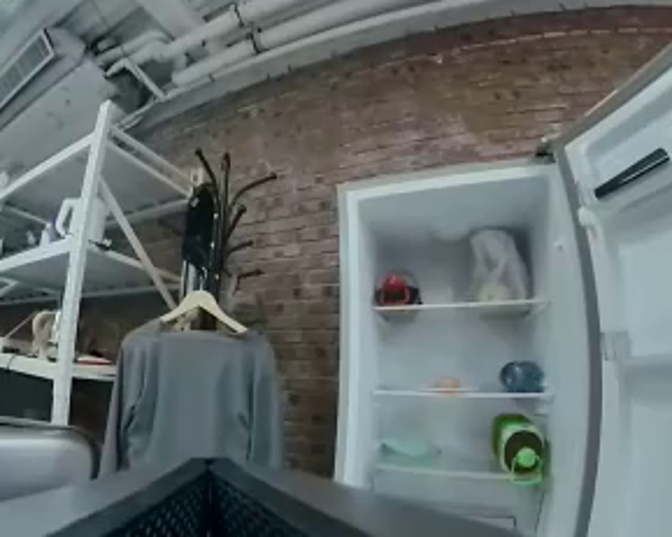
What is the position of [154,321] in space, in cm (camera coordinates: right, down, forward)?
(-50.6, 15.1, 89.5)

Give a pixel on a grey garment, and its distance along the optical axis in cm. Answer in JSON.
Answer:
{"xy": [189, 387], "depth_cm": 83.9}

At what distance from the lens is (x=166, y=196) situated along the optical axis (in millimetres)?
1585

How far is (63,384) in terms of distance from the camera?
2.564ft

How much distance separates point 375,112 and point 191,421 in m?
1.382

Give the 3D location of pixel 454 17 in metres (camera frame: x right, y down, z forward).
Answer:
(0.591, -1.102, 1.469)

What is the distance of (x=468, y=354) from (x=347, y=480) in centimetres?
56.2

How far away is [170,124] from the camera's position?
1908 mm

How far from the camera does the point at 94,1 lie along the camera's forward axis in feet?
4.486

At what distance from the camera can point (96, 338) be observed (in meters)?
1.604

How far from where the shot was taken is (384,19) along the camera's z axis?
1.407 meters

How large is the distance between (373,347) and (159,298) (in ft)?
3.835

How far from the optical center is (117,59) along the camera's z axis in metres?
1.532

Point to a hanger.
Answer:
(205,305)

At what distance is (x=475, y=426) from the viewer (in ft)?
3.244

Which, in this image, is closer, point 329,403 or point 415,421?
point 415,421

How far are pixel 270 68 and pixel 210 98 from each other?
16.02 inches

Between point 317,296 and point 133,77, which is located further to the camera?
point 133,77

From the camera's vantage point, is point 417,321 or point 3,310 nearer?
point 417,321

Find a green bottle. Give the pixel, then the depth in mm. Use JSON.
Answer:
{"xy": [526, 447], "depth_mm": 683}

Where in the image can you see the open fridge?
[463,373]
